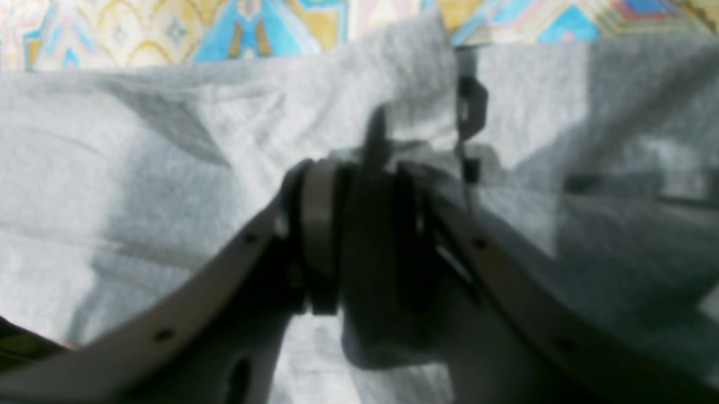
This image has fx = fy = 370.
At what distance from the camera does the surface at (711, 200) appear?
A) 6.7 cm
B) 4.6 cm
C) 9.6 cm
C
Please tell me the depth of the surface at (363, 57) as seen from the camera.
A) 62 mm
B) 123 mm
B
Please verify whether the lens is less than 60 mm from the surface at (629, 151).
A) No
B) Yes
A
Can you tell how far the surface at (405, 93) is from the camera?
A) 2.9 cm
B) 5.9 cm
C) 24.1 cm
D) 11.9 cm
D
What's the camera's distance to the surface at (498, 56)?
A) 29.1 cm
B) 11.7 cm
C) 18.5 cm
B
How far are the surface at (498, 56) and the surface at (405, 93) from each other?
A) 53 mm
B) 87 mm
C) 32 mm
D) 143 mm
C
